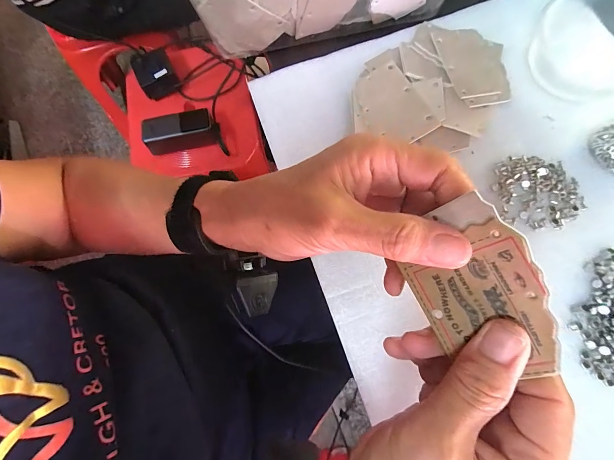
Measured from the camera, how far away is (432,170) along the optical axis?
0.521 feet

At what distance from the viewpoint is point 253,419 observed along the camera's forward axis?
36.5 centimetres

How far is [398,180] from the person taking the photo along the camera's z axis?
16.9 centimetres

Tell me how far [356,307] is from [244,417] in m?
0.18

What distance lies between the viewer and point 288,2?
308 millimetres

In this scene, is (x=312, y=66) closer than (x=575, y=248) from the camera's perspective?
No

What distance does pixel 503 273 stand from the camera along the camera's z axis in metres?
0.15

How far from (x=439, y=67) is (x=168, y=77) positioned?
0.54 meters

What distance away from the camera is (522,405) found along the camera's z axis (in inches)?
6.01

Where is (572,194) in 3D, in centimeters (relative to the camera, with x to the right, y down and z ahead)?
(23.9, -3.2, 31.2)

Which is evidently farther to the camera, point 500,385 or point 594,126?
point 594,126

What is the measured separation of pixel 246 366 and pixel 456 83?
37.8 cm

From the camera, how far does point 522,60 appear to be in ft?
1.15

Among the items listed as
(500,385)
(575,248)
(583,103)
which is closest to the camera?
(500,385)

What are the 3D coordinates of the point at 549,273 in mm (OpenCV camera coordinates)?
(207, 36, 297)

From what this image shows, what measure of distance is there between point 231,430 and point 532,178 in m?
0.38

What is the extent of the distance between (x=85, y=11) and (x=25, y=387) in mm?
840

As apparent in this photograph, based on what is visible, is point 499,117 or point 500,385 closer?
point 500,385

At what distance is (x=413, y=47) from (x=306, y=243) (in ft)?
0.93

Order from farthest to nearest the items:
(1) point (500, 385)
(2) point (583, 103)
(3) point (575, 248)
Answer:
(2) point (583, 103) → (3) point (575, 248) → (1) point (500, 385)

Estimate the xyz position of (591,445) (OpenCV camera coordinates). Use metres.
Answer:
(0.214, 0.162, 0.266)

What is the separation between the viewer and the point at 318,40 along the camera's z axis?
373mm

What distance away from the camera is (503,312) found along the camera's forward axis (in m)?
0.15
